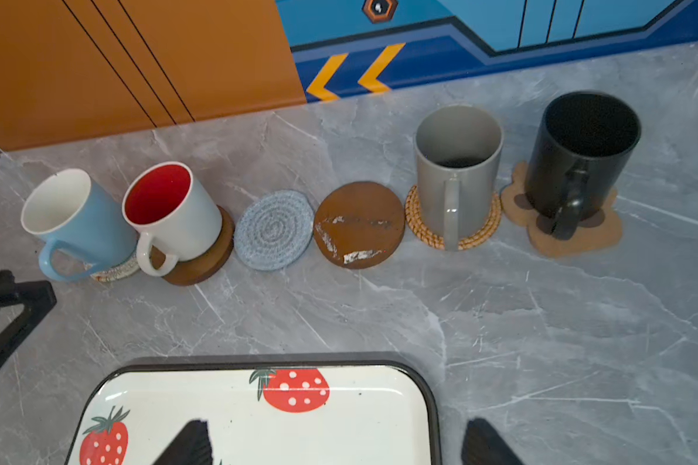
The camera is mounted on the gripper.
> how far forward along the gripper's pointing direction is the brown wooden disc at column 361, row 221 relative to the finger tips
I need it in centimetres. Number only.
34.9
> Is the brown paw coaster at column 599, row 231 less than 60 cm from the gripper's fingertips? Return a boolean.
true
> The brown wooden disc at column 361, row 221 is to the right of the end effector, true? Return a boolean.
true
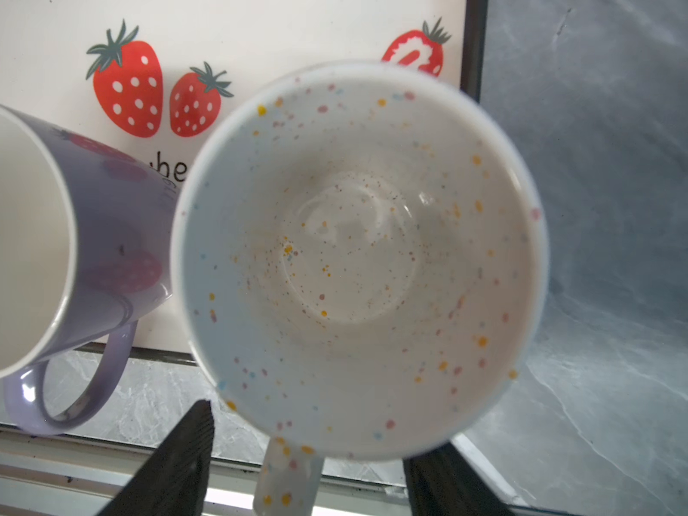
> how far forward along the gripper's pointing direction is the speckled white mug at column 360, row 244 relative to the finger tips
I need it in centimetres. Number only.
7.6
> The speckled white mug at column 360, row 244 is to the right of the end effector, true? Return a boolean.
true
